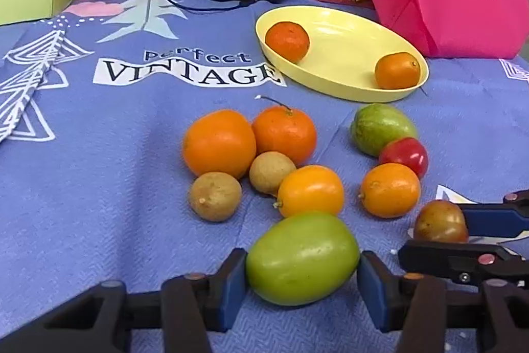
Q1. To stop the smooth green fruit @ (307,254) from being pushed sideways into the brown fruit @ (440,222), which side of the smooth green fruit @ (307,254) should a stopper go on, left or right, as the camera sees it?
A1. right

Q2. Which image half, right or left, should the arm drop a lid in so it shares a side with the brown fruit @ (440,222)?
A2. right

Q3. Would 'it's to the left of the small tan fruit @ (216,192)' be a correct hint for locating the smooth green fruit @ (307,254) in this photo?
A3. no

